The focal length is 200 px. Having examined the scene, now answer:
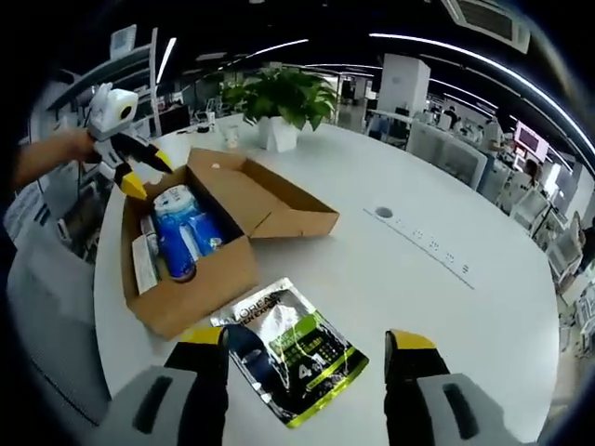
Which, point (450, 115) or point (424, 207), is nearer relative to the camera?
point (424, 207)

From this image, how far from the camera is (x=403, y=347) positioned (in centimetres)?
7.6

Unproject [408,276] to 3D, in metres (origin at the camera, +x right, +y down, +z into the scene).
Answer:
(0.161, 0.058, 0.278)

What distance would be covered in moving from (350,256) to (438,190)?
468 mm

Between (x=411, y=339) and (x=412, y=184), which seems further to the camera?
(x=412, y=184)

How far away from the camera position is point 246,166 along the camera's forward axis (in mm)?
443

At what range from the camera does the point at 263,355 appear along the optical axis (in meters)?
0.185

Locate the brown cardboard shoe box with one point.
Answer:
(191, 269)

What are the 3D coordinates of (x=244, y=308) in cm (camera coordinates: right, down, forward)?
(-7.8, 8.7, 22.6)

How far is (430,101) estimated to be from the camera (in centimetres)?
401.8

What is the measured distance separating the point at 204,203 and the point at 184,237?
3.55 inches

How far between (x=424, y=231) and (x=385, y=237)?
0.348 feet

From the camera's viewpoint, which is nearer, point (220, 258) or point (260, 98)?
point (220, 258)

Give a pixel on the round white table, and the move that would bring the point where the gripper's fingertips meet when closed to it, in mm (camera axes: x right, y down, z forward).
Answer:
(465,307), offset (251, 56, 104)

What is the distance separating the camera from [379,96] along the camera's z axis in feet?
13.133

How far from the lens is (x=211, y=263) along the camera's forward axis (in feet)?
0.581

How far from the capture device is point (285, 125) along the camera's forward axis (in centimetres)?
57.0

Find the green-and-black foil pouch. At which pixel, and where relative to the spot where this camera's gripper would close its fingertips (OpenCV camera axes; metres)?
(288,348), offset (-0.031, 0.066, 0.066)

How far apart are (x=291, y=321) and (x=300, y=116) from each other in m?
0.573

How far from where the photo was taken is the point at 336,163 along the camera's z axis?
56.8cm
